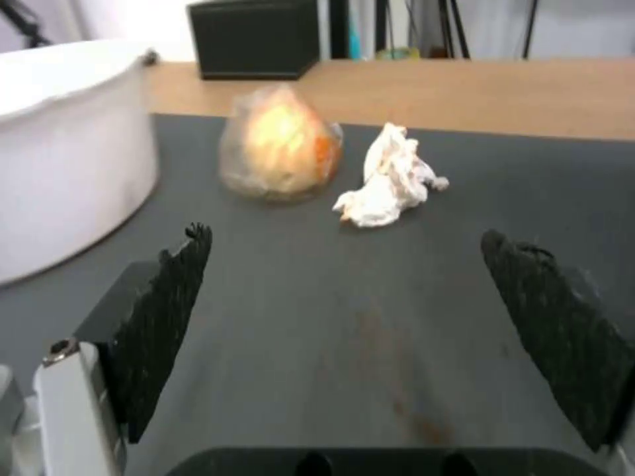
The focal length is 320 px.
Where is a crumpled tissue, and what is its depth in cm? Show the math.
Pixel: (387, 179)
Endpoints: (340, 214), (416, 155)
Size in the image = √((416 - 340)² + (214 - 155)²) = 96 px
Actual size ≈ 6.7 cm
Depth = focal length × actual size / size in the image = 320 × 6.7 / 96 = 22.3 cm
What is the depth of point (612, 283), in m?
0.188
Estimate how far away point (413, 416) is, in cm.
14.7
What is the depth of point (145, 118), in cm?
28.6
